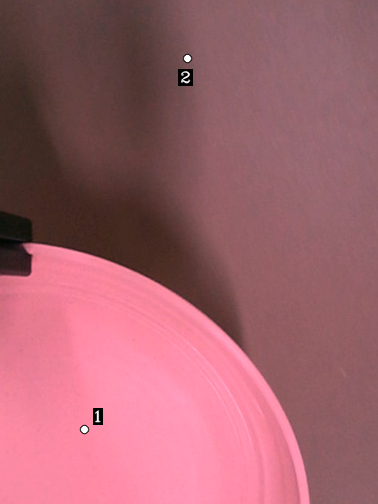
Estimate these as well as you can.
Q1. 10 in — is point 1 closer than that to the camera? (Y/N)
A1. Y

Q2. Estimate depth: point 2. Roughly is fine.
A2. ~9 in

